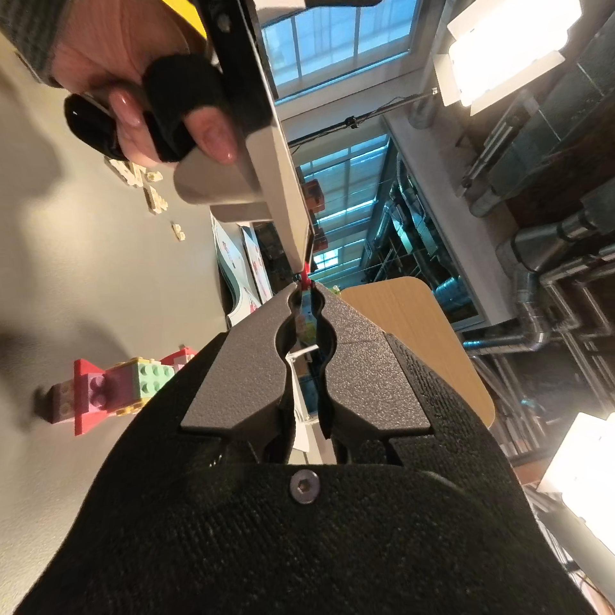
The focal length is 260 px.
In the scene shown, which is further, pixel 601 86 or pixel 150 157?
pixel 601 86

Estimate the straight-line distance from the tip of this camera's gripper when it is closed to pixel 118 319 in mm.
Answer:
116

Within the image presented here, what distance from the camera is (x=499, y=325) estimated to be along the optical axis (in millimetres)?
2951

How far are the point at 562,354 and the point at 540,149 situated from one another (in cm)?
199.1

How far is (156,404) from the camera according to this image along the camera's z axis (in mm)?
71

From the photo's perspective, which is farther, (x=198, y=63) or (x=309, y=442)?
(x=309, y=442)

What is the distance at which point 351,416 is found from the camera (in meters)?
0.067

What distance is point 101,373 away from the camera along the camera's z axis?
0.377 feet

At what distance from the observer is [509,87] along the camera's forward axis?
2.694 feet

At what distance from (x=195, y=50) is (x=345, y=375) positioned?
16.1 centimetres

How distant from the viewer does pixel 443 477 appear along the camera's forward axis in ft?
0.180

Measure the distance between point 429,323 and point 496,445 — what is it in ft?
1.791

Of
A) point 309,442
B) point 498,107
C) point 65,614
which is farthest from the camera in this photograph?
point 498,107

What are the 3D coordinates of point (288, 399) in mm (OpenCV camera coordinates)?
(-5, 27, 74)

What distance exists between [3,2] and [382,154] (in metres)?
5.398

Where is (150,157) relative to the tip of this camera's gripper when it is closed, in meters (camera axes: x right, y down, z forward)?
(-0.091, -0.074, -0.003)

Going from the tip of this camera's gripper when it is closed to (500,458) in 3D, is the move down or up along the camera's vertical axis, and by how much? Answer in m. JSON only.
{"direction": "down", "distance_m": 0.048}

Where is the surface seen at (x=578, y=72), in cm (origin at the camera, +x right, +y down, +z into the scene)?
(166.8, -145.1, 159.1)

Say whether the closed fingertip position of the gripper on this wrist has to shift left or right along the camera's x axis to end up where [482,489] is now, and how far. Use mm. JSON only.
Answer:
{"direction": "right", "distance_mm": 36}

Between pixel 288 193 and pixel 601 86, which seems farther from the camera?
pixel 601 86

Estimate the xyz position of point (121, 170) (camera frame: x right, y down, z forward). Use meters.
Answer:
(-0.146, -0.108, 0.203)

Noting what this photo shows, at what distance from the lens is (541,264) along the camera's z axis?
2.373m

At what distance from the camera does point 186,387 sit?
0.075 metres

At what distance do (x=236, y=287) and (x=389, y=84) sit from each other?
4.232 meters

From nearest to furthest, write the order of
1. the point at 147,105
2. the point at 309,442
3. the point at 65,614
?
1. the point at 65,614
2. the point at 147,105
3. the point at 309,442

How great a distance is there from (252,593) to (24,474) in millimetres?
108

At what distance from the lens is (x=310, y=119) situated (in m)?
3.310
